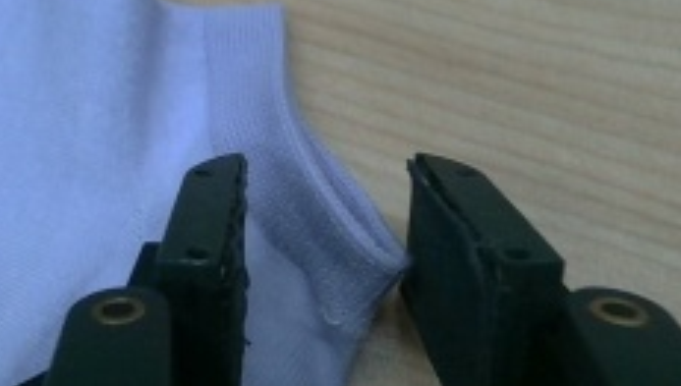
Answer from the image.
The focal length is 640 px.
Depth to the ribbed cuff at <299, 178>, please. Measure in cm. The camera is 9.5 cm from the ribbed cuff at <299, 178>.
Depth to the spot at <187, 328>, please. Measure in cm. The camera is 7.1 cm from the spot at <187, 328>.
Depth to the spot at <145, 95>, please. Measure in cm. The camera is 10.8 cm from the spot at <145, 95>.
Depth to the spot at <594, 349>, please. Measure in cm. The camera is 6.5 cm from the spot at <594, 349>.
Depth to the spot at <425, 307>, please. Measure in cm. The camera is 8.7 cm from the spot at <425, 307>.
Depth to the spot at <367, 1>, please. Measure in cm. The camera is 13.7 cm from the spot at <367, 1>.
